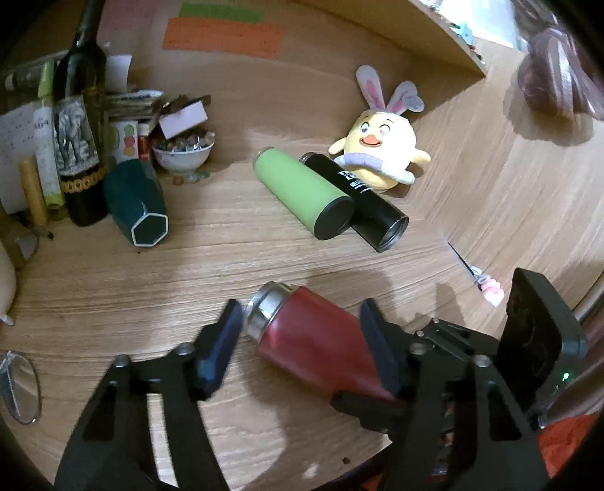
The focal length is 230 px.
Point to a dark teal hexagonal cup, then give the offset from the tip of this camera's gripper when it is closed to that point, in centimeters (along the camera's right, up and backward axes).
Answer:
(136,204), offset (-15.9, 7.4, -5.1)

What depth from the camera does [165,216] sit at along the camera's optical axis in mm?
203

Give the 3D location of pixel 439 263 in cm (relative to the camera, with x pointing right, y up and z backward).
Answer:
(23.3, -3.1, -34.4)

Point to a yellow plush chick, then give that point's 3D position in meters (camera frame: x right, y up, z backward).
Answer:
[381, 150], at (0.155, 0.181, -0.404)

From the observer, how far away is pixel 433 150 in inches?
16.32

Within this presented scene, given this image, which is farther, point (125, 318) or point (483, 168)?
point (483, 168)

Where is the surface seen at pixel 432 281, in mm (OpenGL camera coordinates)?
(193, -54, -302)

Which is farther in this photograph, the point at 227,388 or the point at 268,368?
the point at 268,368

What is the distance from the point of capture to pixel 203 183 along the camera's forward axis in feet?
1.098

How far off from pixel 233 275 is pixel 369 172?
0.330 metres

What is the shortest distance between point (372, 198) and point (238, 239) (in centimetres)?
18.5

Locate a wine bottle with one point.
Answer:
(75, 125)

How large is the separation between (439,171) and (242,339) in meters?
0.476

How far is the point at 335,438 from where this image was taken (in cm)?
12.6

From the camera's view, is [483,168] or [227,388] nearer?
[227,388]

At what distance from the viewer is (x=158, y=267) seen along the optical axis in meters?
0.200

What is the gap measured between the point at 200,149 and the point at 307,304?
29.4cm

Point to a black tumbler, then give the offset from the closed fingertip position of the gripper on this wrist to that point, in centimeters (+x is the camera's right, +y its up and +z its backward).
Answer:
[359, 199], offset (8.0, 9.6, -17.9)

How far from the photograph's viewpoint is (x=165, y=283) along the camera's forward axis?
189 millimetres

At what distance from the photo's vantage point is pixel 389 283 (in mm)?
275

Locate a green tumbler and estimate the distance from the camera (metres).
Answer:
(302, 192), 0.286 metres

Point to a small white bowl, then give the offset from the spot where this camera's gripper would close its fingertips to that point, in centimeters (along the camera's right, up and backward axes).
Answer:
(181, 155), offset (-17.5, 16.6, -15.9)

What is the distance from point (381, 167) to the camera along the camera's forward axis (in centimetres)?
39.3
